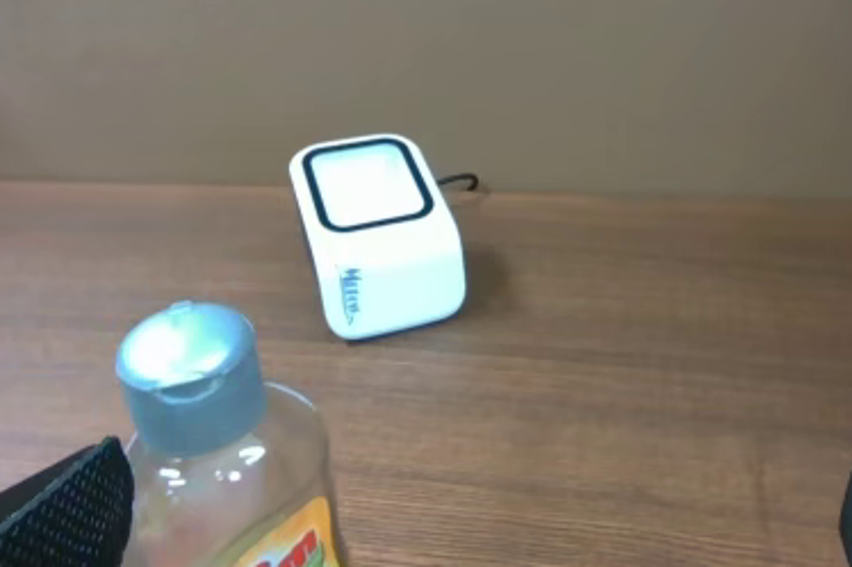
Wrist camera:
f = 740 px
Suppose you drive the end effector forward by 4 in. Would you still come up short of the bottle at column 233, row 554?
no
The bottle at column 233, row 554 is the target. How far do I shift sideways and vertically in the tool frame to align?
62 mm to the left, 80 mm down
